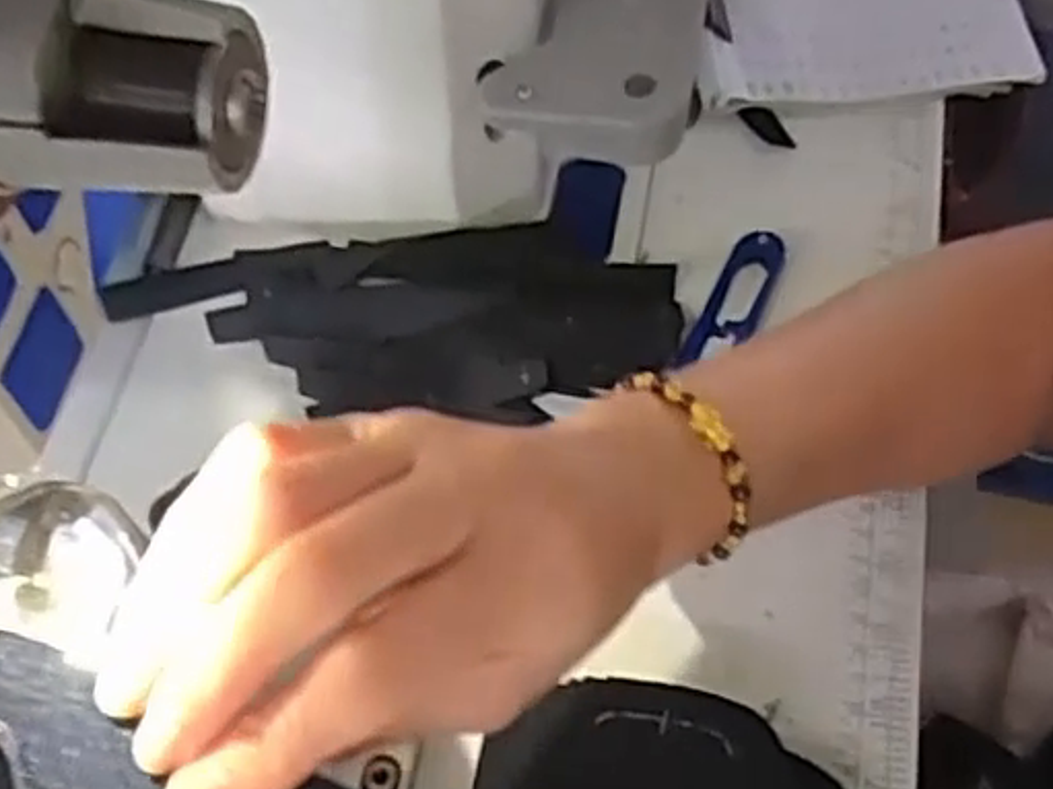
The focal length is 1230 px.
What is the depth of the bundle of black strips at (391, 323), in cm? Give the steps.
Edges: (111, 319), (671, 267)
Actual size ≈ 21.0 cm
Apparent size = √((671 - 111)² + (319 - 267)²) = 562 px
Distance = focal length · actual size / apparent size = 1230 · 21.0 / 562 = 46.0 cm
